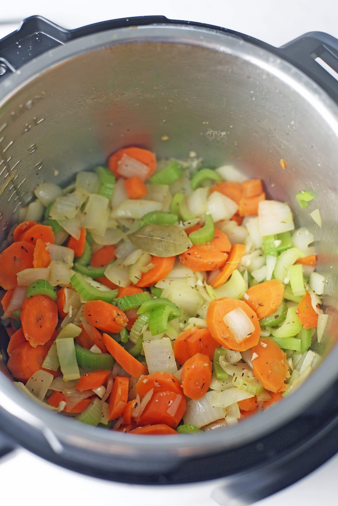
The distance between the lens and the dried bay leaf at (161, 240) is 37.9 cm.
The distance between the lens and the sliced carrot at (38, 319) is 34.5 cm.
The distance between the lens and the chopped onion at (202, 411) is 33.0 cm.
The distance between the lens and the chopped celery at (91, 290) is 35.9 cm.
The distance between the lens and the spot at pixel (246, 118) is 35.2 cm.
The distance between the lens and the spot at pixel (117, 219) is 40.0 cm.
